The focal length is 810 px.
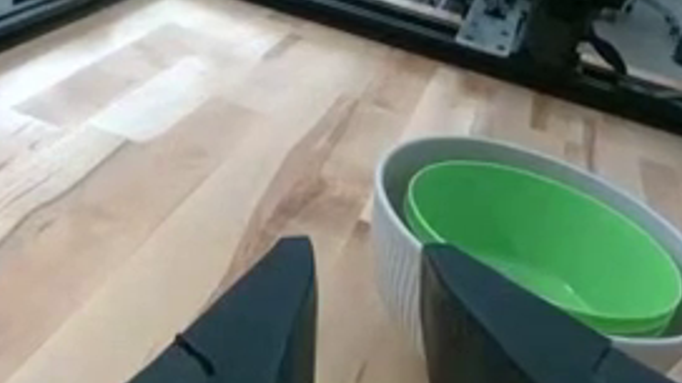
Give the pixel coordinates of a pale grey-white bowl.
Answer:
[394, 211]

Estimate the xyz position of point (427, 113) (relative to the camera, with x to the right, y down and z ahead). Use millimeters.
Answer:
(70, -65, 670)

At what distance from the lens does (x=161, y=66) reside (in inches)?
24.47

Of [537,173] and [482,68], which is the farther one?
[482,68]

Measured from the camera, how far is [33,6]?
629 millimetres

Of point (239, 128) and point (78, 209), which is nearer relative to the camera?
point (78, 209)

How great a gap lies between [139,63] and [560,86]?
41.1cm

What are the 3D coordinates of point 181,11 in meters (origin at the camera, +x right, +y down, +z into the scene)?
(-0.149, -0.169, 0.742)

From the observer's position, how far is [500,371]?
0.08 meters

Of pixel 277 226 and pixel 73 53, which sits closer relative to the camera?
pixel 277 226

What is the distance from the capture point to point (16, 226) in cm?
40.6

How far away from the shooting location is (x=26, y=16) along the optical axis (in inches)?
23.91

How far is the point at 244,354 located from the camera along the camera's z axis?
73 mm

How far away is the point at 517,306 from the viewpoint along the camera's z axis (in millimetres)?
86

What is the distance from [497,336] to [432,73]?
692mm

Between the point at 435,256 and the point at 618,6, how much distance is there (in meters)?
0.68

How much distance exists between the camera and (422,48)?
0.81 metres

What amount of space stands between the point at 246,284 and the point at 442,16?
808mm
